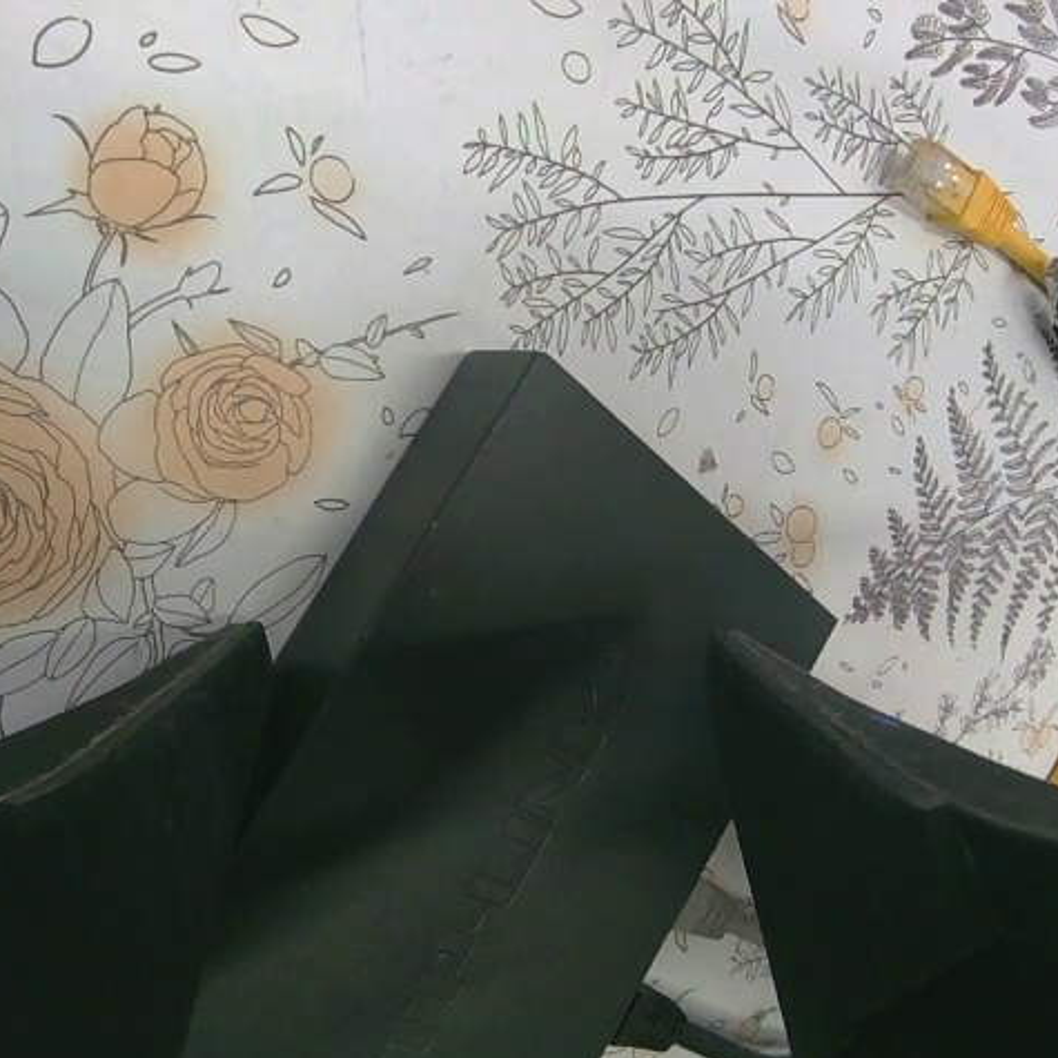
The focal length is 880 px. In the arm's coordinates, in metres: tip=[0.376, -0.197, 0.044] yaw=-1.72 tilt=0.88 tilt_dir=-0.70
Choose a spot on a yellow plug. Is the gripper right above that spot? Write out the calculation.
Yellow plug: at (958, 194)
Going straight down, the gripper lands at: (484, 648)
Offset right in the picture ≈ 0.150 m
Offset up in the picture ≈ 0.094 m
Picture right, in the arm's axes = (cos(yaw), sin(yaw)) = (cos(-1.72), sin(-1.72)) = (-0.149, -0.989)
Picture up, in the arm's axes = (-sin(yaw), cos(yaw)) = (0.989, -0.149)
Move = offset right × picture right + offset up × picture up = 0.150 × (-0.149, -0.989) + 0.094 × (0.989, -0.149) = (0.071, -0.162) m
Goal = tip + move = (0.376, -0.197) + (0.071, -0.162) = (0.447, -0.359) m
Distance to move = √(0.071² + (-0.162)²) = 0.177 m
Lined up (within 0.02 m)? 0.177 ≥ 0.02, so no
